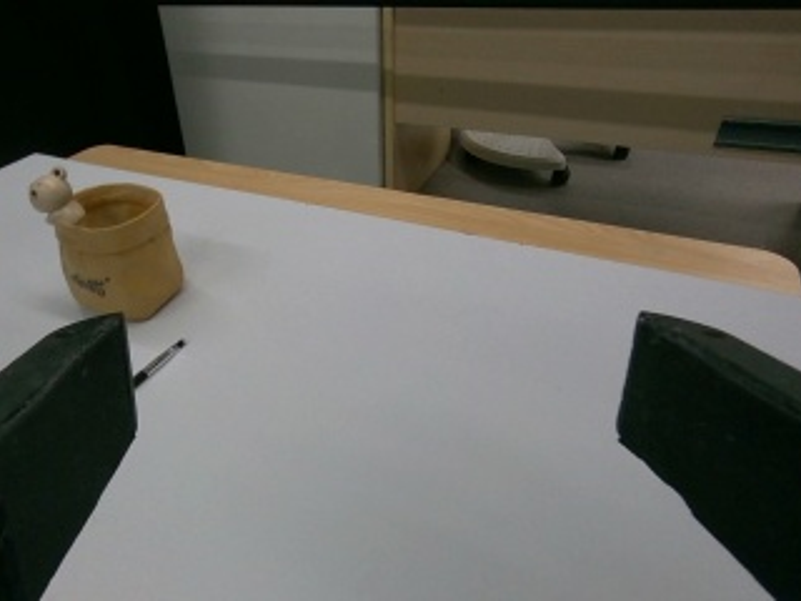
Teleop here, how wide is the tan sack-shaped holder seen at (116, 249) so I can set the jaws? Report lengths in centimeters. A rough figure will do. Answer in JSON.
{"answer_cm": 8}
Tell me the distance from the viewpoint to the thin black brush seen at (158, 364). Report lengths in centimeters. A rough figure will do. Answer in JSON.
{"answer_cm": 35}
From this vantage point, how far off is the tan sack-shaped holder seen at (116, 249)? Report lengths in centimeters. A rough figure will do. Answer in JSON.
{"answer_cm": 35}
